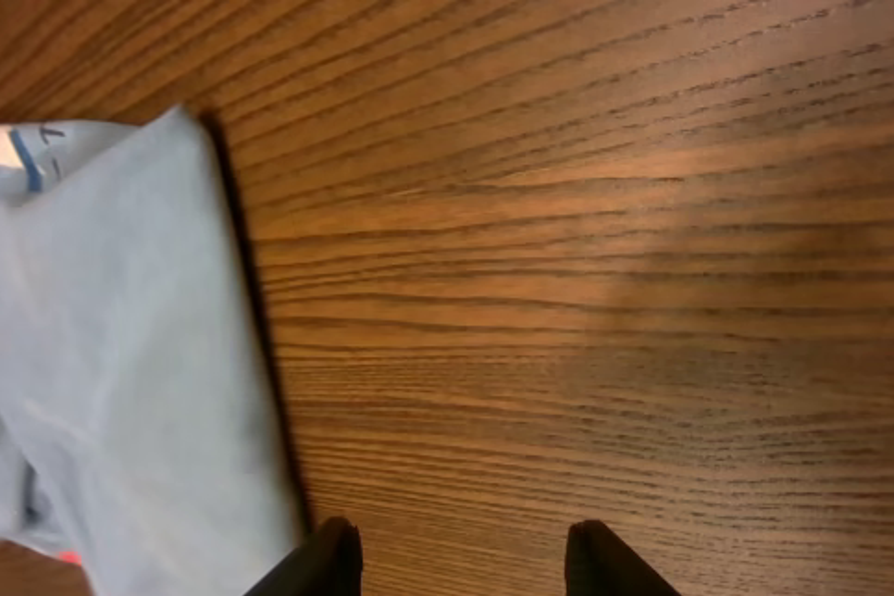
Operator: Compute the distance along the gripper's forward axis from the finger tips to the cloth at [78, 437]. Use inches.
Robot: Something like 6.8 inches.
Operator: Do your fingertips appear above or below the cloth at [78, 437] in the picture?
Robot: The fingertips appear below the cloth at [78, 437] in the picture.
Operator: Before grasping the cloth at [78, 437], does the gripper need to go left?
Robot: Yes
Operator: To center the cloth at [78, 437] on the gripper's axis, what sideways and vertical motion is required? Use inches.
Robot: Move the gripper 7.5 inches left and 3.9 inches down.
